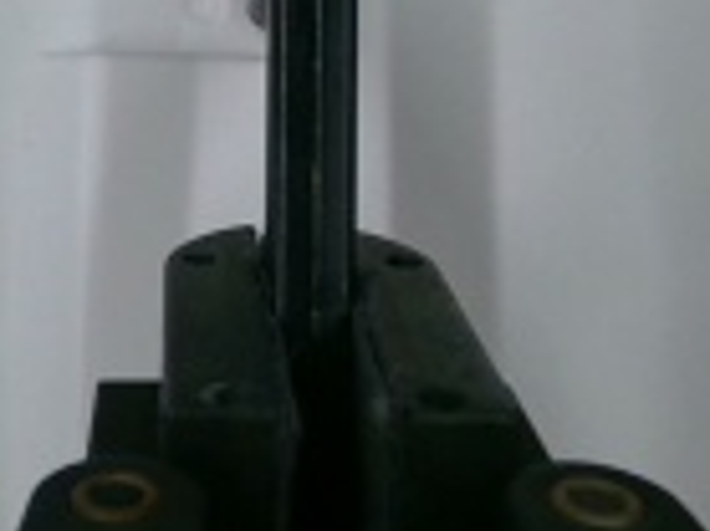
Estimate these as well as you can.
Compute the depth of the point at (375, 472) in camera coordinates. In cm, please. Answer: 8.3 centimeters.
camera to the point at (324, 354) distance pls
In cm, please. Answer: 9.3 centimeters.
When you look at this picture and think about how far things are from the camera, which would you say is nearer, the point at (211, 278) or the point at (605, 518)? Answer: The point at (605, 518).
Let me know the depth of the point at (441, 365). In cm, please. Answer: 8.6 centimeters.
In this picture, how far from the camera is the point at (206, 329)? In cm, please. Answer: 9.1 centimeters.
